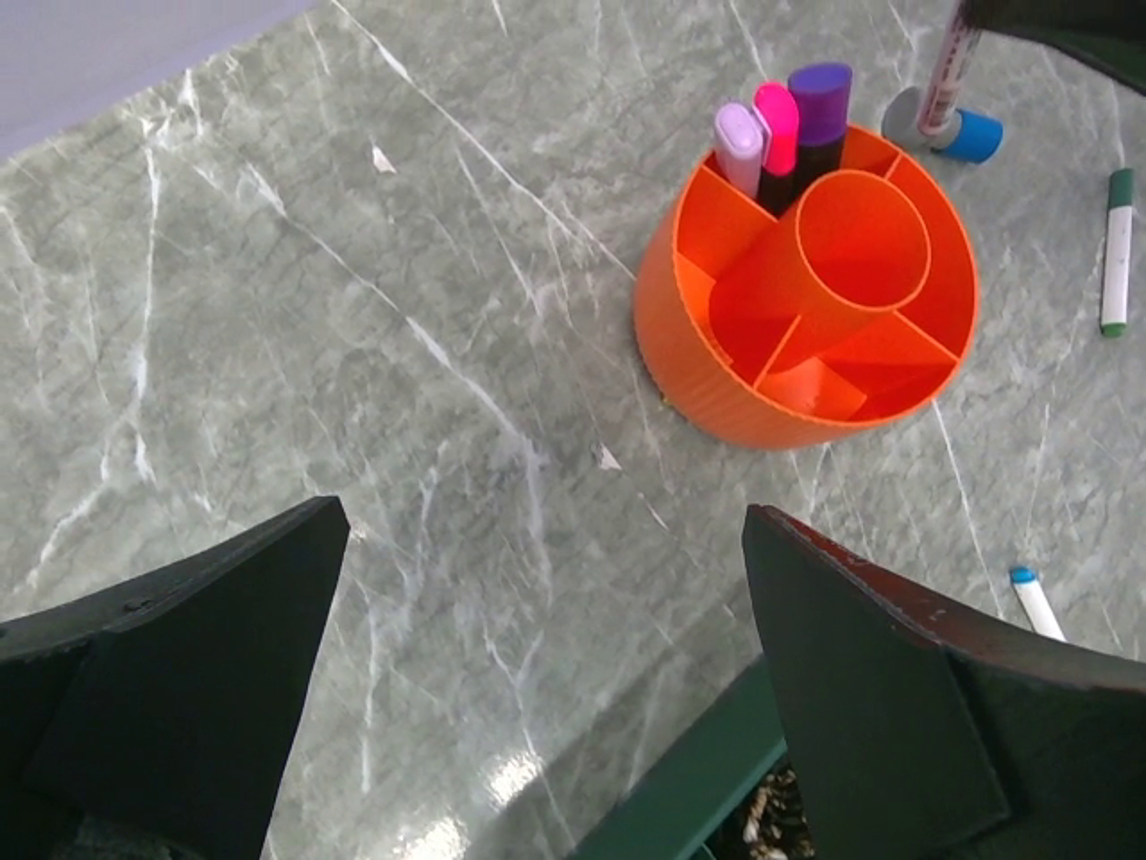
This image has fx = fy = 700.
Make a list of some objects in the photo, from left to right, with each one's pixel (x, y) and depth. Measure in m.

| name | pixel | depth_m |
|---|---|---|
| green box | [711, 767] | 0.310 |
| pink highlighter | [740, 146] | 0.268 |
| pink highlighter | [776, 108] | 0.284 |
| purple marker | [821, 94] | 0.289 |
| orange pen holder | [838, 316] | 0.291 |
| blue cylindrical cap | [980, 137] | 0.433 |
| white whiteboard marker | [1025, 583] | 0.415 |
| white whiteboard marker | [1116, 280] | 0.467 |

